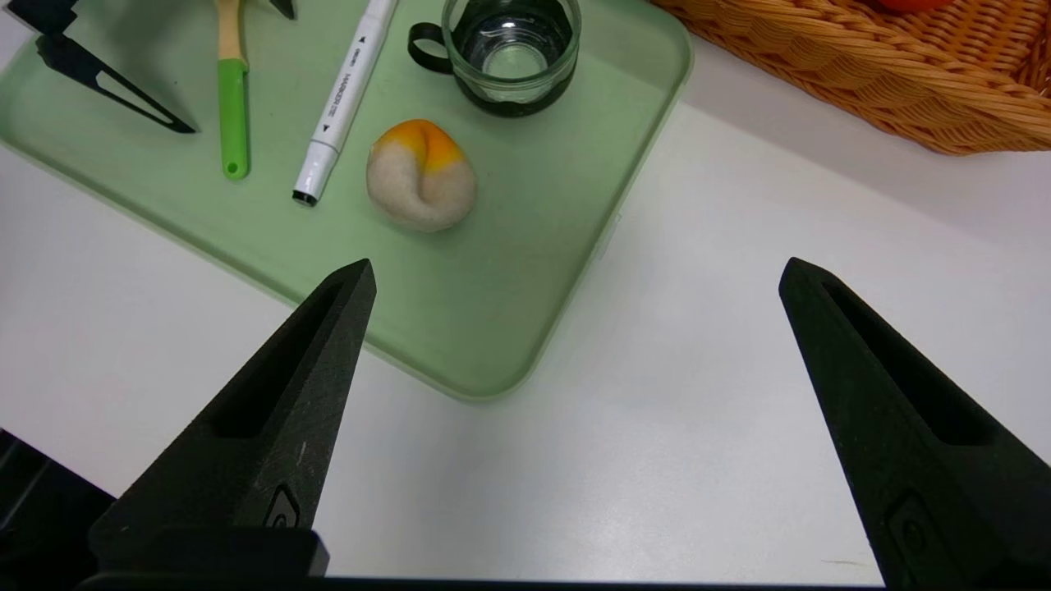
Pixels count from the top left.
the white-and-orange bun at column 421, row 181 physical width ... 6.1cm
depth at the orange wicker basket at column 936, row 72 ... 24.0cm
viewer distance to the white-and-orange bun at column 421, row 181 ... 28.7cm
